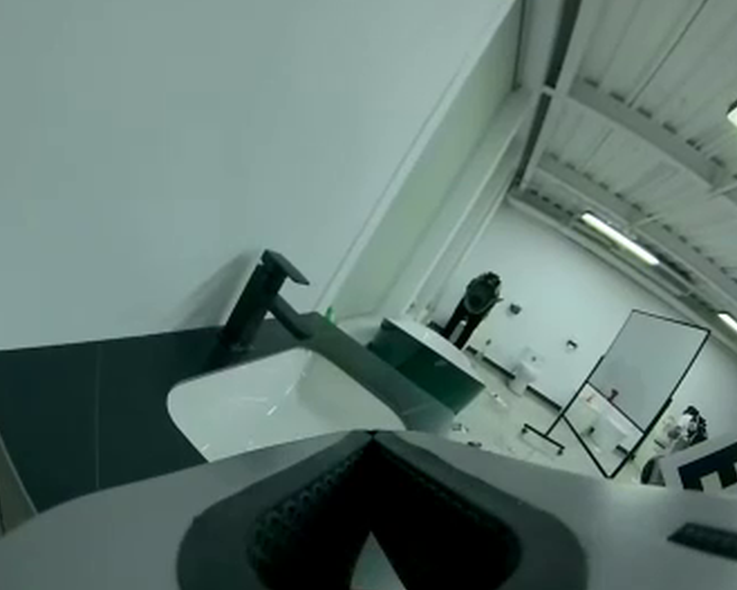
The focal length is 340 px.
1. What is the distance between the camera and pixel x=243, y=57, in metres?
About 0.321 m.
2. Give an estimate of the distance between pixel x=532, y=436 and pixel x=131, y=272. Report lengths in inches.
About 162.8 in.
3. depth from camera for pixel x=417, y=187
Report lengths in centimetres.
About 173.3 cm.
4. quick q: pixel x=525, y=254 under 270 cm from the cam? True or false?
False.
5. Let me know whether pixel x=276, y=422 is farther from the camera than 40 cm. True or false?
True.
